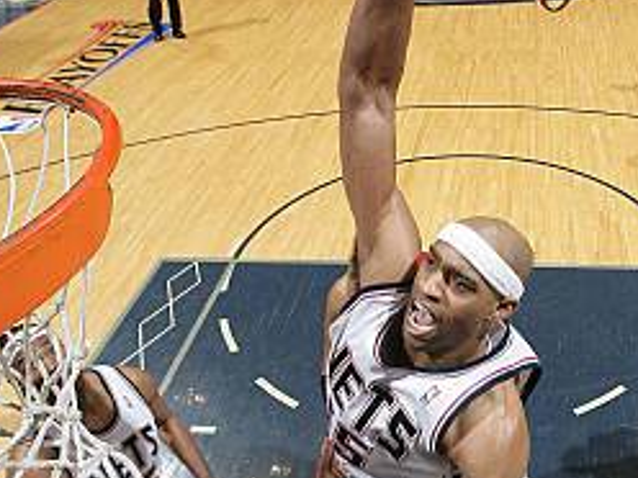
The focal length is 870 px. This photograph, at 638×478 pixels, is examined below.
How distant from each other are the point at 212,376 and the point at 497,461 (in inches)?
126

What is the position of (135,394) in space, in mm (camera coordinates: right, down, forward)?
(-666, 589, 3423)

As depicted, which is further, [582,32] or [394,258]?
[582,32]

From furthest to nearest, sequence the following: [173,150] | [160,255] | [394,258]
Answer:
[173,150], [160,255], [394,258]

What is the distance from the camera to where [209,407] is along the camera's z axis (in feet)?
16.4

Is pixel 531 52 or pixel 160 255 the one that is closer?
pixel 160 255

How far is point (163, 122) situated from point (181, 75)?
1406 millimetres

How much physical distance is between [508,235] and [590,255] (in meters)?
4.07

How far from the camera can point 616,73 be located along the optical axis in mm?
9641

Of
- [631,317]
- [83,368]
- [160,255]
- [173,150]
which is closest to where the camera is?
[83,368]

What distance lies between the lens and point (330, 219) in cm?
692

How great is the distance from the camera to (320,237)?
667cm

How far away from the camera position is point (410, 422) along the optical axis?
2.51 m

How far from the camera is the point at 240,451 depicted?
15.4ft

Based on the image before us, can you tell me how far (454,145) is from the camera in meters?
8.02

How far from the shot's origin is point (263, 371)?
5234mm

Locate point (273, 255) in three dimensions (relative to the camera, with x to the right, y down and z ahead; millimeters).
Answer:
(-298, 130, 6487)

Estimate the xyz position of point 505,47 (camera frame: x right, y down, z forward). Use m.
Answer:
(2.30, -2.36, 10.62)

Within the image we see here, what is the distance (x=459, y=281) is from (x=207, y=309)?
3804 millimetres

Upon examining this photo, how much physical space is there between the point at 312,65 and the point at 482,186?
12.7 feet

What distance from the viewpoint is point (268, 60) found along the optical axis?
10.8 meters

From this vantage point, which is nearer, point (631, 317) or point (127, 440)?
point (127, 440)

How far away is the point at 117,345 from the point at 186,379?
60 cm
